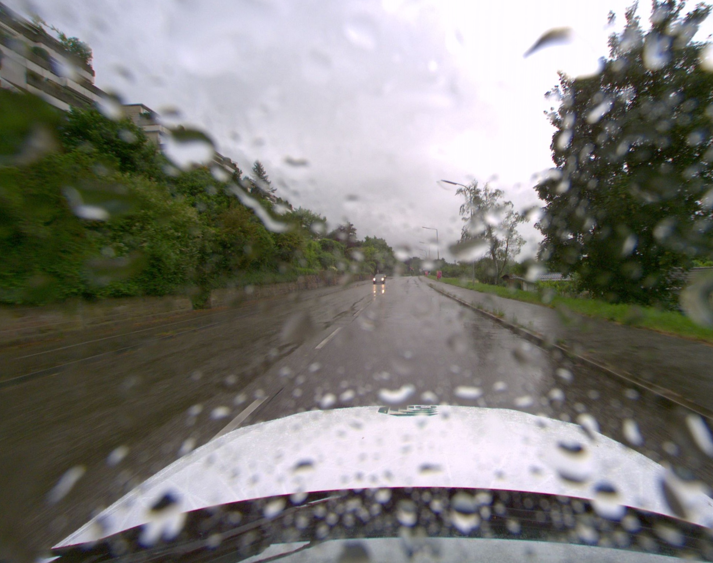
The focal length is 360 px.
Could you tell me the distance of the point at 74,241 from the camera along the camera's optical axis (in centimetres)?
1136

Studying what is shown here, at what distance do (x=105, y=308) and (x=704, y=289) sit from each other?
25.5m

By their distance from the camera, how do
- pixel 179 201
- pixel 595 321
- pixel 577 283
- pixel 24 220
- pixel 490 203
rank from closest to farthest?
pixel 595 321 → pixel 24 220 → pixel 179 201 → pixel 577 283 → pixel 490 203

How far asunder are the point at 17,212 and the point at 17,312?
2339 millimetres

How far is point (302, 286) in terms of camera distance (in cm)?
3302

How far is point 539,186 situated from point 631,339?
468 inches

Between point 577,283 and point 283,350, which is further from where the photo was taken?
point 577,283

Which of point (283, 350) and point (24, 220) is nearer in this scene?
point (283, 350)

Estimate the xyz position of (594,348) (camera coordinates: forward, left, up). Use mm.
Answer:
(5797, -4188, -1167)

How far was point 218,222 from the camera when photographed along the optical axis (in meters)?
18.9

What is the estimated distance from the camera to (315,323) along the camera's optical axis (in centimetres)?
1159

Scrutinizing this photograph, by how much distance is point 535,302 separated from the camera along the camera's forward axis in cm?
1351

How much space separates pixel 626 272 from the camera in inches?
560

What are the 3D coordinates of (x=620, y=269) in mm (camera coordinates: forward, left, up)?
(15925, -12950, 551)

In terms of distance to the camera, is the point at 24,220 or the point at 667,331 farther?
the point at 24,220

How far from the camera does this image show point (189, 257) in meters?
15.8

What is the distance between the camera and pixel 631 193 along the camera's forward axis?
11326mm

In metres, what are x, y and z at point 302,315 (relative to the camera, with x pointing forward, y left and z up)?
(13.56, 1.91, -1.25)

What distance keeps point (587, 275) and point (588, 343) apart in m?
12.8

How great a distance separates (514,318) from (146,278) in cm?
1223

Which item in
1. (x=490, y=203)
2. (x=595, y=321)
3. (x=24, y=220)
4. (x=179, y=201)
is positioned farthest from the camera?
(x=490, y=203)

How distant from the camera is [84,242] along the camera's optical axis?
1173cm

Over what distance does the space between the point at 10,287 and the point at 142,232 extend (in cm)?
522
